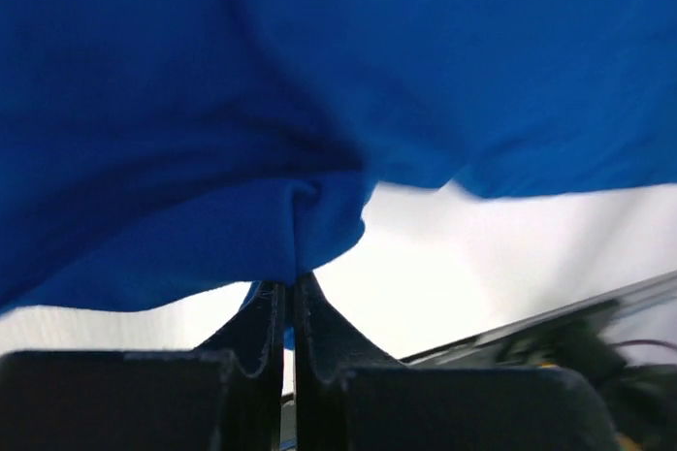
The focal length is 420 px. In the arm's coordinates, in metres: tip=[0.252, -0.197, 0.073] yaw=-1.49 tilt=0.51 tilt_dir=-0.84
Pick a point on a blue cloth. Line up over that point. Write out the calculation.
Blue cloth: pixel (142, 138)
Spot straight below the gripper: (271, 243)
Gap right in the picture ≈ -0.038 m
Gap up in the picture ≈ 0.032 m
Picture right, in the arm's axes = (cos(yaw), sin(yaw)) = (cos(-1.49), sin(-1.49)) = (0.081, -0.997)
Picture up, in the arm's axes = (-sin(yaw), cos(yaw)) = (0.997, 0.081)
Move = gap right · picture right + gap up · picture up = -0.038 · (0.081, -0.997) + 0.032 · (0.997, 0.081) = (0.029, 0.040) m
New position = tip + move = (0.252, -0.197) + (0.029, 0.040) = (0.281, -0.157) m
Length of the move = √(0.029² + 0.040²) = 0.049 m
Lined up before the move (within 0.02 m)? 0.049 ≥ 0.02, so no
